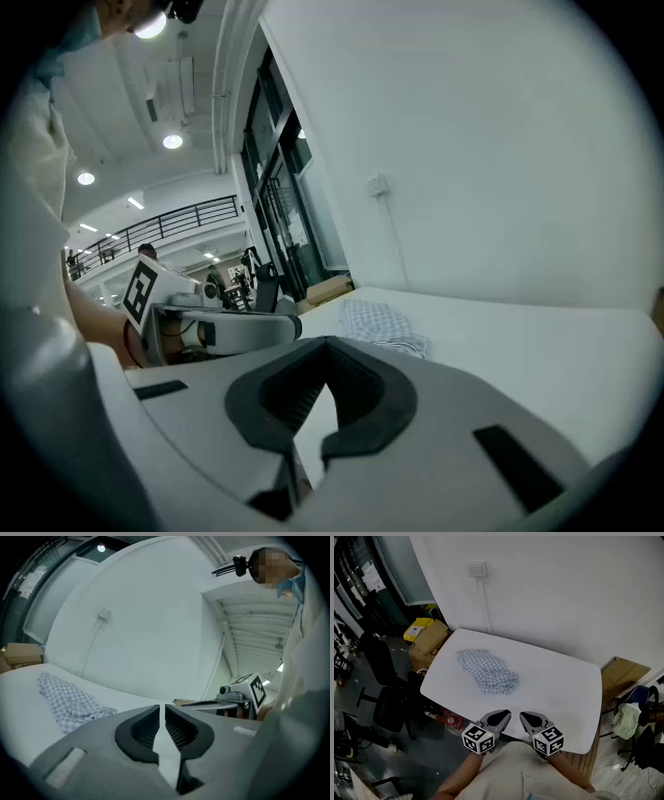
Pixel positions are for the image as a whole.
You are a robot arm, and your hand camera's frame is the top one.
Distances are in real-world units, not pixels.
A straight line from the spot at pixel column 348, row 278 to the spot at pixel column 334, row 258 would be 2.5 feet long.
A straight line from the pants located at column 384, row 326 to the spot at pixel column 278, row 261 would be 11.3 feet long.
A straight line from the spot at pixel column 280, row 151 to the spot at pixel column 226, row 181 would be 11.7 feet long.
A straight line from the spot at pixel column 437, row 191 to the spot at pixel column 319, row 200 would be 4.4 feet long.
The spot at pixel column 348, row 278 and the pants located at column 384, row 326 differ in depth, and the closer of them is the pants located at column 384, row 326.
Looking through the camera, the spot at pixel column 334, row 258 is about 5.8 feet away.
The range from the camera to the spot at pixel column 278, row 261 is 11.8 feet.
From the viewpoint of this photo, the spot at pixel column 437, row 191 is 1.5 feet away.
